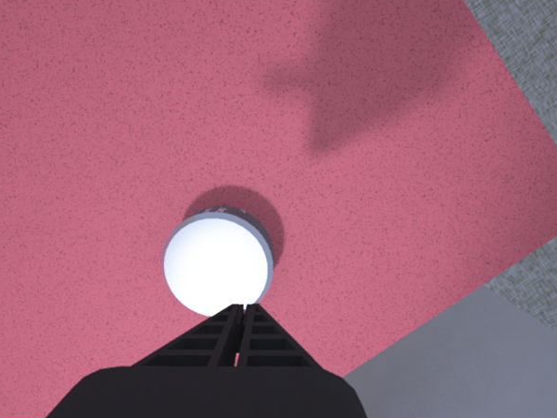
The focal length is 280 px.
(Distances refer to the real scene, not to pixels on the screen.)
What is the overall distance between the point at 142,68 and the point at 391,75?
7.42 inches

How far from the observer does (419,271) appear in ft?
0.791

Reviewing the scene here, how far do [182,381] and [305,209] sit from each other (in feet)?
0.635

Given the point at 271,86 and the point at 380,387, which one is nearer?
the point at 271,86

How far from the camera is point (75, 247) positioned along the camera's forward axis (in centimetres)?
24.3

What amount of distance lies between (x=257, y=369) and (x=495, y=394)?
64.4cm

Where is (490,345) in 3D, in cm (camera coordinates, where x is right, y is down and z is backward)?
(41.7, 26.8, -55.5)

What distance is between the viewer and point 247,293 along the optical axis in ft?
0.689

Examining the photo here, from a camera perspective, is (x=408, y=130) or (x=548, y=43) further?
(x=548, y=43)

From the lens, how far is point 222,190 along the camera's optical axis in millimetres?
232

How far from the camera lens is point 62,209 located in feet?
0.778

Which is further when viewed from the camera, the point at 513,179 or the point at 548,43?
the point at 548,43

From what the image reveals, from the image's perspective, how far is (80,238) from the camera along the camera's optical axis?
24.1cm

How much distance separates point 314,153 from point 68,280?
244mm

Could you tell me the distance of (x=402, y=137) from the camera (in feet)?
0.727

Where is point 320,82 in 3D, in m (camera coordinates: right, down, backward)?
(0.032, -0.096, -0.215)

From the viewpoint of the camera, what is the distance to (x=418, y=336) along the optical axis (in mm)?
684
